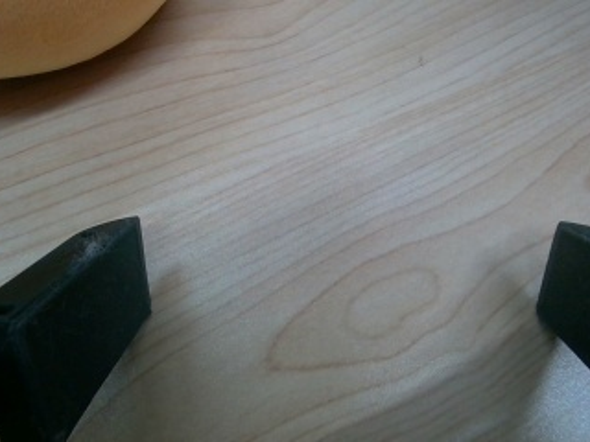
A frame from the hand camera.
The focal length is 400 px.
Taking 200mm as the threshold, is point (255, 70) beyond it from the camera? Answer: nope
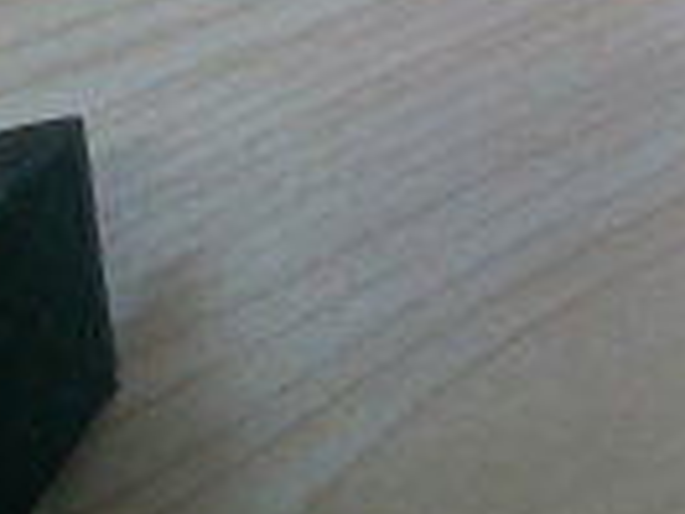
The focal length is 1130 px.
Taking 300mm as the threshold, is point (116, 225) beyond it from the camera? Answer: nope
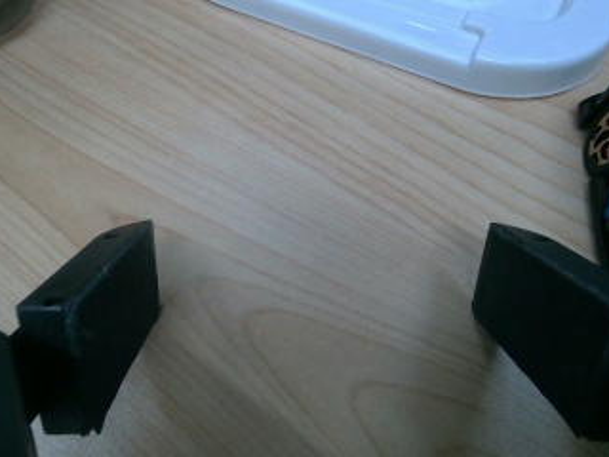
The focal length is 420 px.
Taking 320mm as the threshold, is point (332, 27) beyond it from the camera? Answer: nope
